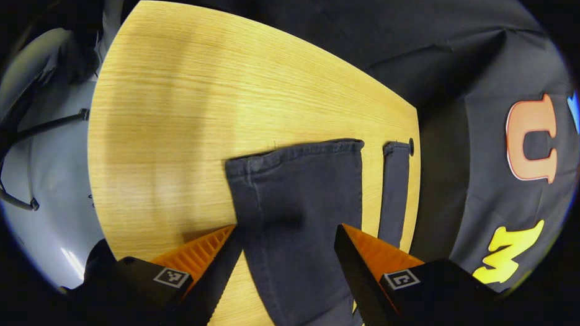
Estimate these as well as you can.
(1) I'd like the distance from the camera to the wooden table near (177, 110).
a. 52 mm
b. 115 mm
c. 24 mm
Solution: b.
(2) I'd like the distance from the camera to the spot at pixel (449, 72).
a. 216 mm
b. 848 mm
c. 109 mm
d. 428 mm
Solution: d.
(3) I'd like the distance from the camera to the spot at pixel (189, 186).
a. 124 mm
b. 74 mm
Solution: a.
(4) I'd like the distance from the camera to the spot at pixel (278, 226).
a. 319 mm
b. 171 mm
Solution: b.
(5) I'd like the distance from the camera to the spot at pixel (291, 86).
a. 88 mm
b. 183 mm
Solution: b.
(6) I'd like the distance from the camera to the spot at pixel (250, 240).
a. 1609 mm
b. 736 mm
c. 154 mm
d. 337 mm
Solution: c.
